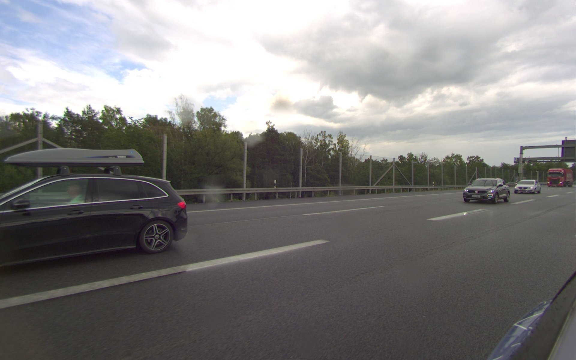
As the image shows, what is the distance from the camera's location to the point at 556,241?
703 centimetres

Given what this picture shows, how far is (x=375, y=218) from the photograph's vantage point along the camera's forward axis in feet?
34.8

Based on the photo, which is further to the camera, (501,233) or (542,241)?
(501,233)

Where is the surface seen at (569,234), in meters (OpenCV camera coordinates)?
(7.49, 1.46, 7.81)

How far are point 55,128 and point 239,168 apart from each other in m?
29.1

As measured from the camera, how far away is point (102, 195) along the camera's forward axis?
18.2 feet

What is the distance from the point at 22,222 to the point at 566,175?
8510cm

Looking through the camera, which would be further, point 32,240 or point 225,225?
point 225,225

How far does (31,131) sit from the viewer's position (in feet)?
140

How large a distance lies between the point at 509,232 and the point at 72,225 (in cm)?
1022

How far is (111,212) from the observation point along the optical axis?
529 centimetres

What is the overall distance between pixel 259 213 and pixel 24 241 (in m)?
8.14

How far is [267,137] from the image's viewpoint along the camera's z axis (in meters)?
58.8

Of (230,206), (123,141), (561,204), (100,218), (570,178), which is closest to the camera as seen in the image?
(100,218)

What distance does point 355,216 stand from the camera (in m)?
11.2

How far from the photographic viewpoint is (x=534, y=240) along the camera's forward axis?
713cm

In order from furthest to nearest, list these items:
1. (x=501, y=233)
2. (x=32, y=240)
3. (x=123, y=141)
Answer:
1. (x=123, y=141)
2. (x=501, y=233)
3. (x=32, y=240)

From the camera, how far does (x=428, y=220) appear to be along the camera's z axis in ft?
33.1

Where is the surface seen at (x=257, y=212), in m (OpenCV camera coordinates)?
(-1.12, 1.44, 12.44)

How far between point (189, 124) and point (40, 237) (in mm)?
41715

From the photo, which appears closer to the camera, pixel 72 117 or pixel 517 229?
pixel 517 229

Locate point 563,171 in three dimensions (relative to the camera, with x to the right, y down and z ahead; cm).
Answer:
(5987, -110, 6378)

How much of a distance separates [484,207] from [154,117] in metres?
71.7
